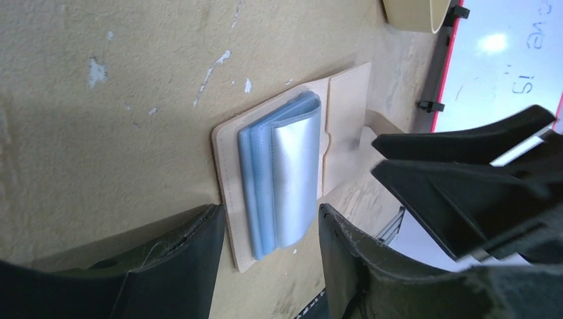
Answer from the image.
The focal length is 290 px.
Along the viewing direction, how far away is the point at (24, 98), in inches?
Maybe 3.0 inches.
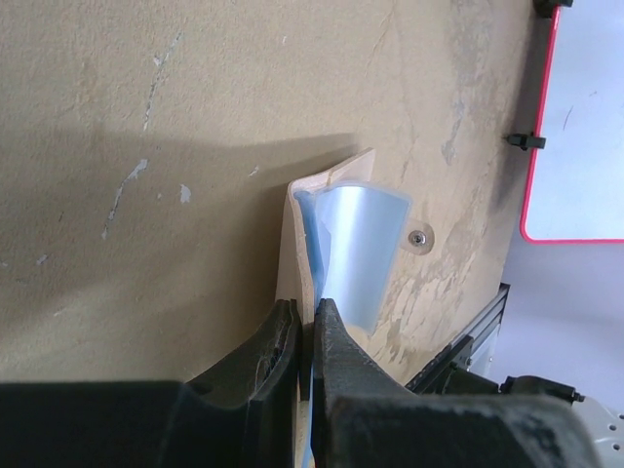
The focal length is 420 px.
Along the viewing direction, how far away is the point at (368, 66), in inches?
Maybe 9.4 inches.
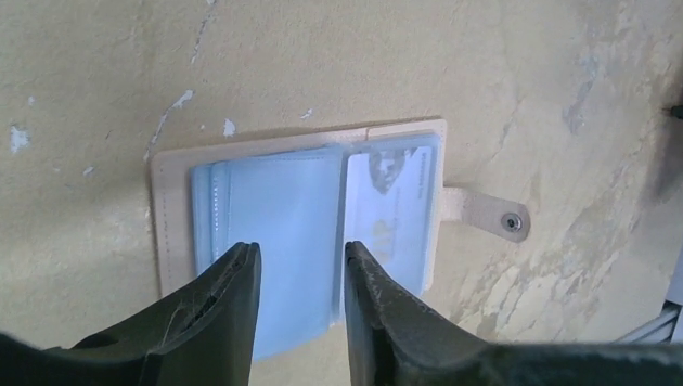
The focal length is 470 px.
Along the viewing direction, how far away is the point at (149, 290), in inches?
Maybe 7.1 inches.
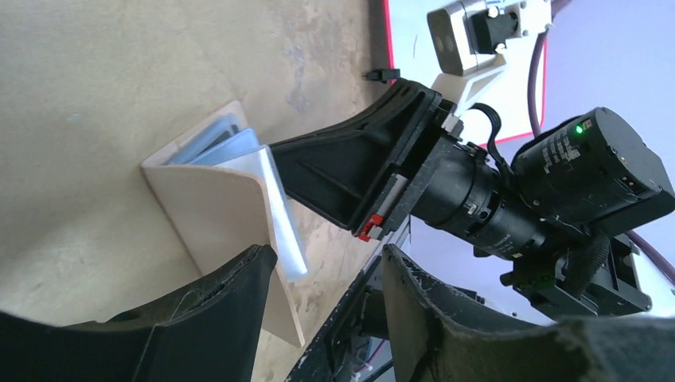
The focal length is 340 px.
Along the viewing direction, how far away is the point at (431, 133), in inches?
Maybe 8.1 inches.
